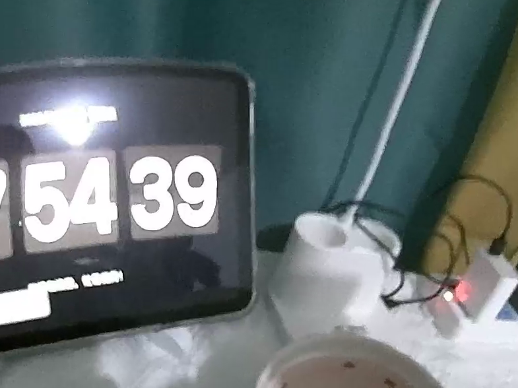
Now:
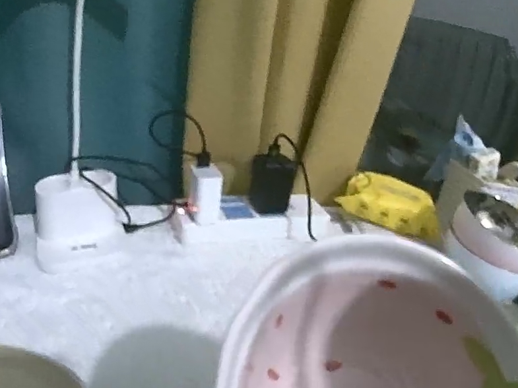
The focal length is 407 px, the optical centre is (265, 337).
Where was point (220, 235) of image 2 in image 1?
[484, 334]
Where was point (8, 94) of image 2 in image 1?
[263, 69]
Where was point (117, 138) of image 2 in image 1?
[381, 177]
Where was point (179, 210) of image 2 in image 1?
[446, 294]
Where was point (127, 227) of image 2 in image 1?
[387, 302]
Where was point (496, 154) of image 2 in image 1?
out of view
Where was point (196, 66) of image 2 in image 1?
[502, 124]
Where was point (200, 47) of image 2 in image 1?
[514, 103]
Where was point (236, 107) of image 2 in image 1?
out of view
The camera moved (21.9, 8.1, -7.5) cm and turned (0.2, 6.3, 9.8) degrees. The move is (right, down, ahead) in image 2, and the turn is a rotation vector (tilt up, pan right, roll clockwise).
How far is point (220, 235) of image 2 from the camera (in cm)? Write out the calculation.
Same point in image 1: (484, 334)
Lens distortion: too large to triangulate
Depth by eye ≈ 44.5 cm
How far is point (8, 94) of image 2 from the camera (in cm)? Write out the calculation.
Same point in image 1: (263, 69)
Lens distortion: too large to triangulate
Depth by eye ≈ 31.0 cm
